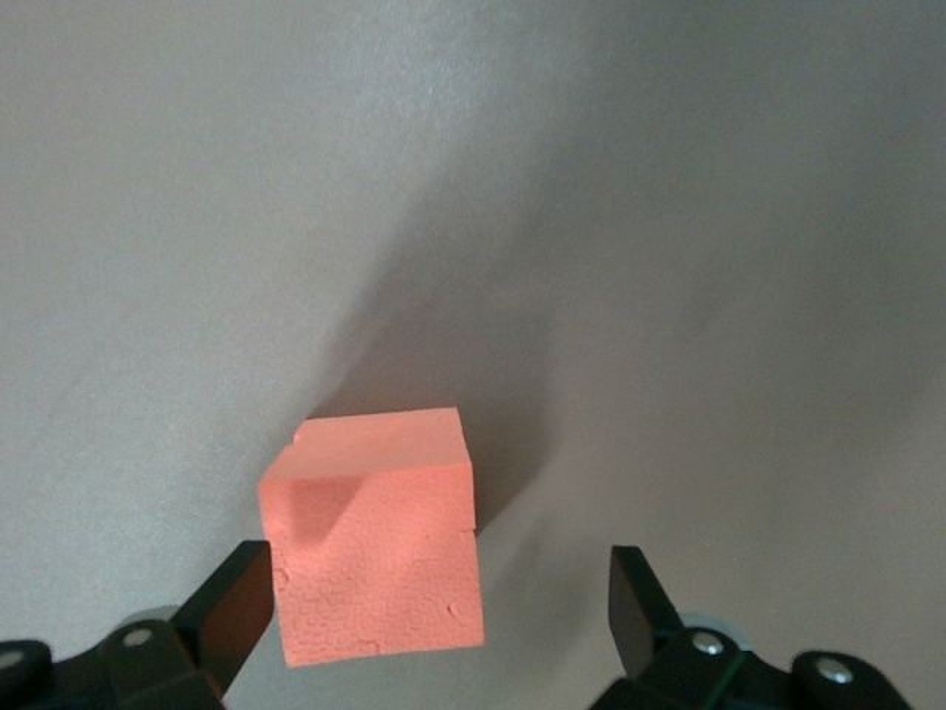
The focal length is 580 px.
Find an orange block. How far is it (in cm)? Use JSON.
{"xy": [377, 540], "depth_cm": 15.7}
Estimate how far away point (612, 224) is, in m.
0.212
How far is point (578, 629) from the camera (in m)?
0.242
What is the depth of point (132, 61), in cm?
18.7
